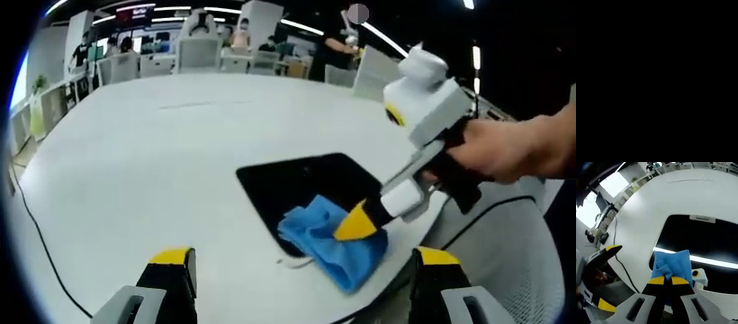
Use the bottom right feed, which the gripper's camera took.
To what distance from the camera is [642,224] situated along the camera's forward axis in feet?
0.799

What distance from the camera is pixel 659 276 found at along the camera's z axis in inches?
4.05

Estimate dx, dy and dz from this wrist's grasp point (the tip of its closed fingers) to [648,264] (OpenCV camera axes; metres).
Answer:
(-0.045, -0.009, 0.037)

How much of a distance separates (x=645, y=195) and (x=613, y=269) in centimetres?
46.6

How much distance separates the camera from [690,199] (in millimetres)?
189

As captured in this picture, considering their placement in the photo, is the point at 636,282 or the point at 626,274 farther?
the point at 626,274

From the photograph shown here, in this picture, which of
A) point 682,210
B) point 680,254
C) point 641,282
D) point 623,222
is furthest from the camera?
point 623,222

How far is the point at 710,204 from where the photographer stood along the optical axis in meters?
0.144

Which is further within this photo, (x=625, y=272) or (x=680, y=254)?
(x=625, y=272)

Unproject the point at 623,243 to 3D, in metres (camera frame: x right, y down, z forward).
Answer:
(-0.134, 0.000, 0.262)

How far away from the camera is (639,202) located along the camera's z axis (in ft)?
1.229

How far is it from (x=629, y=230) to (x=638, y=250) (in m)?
0.116

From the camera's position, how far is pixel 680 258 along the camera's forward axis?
0.113 meters

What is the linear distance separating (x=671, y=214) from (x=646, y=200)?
24.0 cm

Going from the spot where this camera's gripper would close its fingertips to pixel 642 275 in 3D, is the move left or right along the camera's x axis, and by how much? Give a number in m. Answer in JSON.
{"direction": "left", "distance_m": 0.060}

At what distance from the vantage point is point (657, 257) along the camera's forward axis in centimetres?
12.8

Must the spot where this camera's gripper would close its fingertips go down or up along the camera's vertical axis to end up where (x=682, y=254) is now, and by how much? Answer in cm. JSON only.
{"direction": "up", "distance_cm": 3.8}

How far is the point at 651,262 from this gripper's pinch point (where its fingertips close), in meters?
0.053

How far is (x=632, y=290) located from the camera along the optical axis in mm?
157

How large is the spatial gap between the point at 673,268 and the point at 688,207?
17.9 centimetres

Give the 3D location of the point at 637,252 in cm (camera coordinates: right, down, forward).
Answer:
(-5.8, 2.7, 20.2)

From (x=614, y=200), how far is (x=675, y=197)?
476.1 cm

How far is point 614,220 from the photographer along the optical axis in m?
0.496

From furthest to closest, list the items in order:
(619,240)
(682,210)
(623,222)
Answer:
(623,222) → (619,240) → (682,210)

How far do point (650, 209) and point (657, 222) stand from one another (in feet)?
0.336

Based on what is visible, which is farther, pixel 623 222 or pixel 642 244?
pixel 623 222

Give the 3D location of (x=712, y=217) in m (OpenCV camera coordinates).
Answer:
(0.133, -0.064, 0.126)
